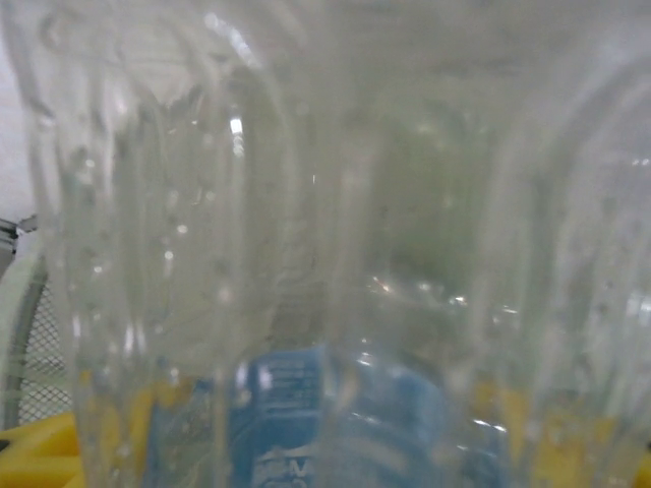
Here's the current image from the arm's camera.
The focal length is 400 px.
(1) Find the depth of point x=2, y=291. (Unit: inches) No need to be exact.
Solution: 8 inches
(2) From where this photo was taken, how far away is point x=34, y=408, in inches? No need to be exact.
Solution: 8 inches
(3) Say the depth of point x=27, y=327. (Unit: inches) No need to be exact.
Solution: 8 inches
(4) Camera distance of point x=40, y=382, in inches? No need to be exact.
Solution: 8 inches
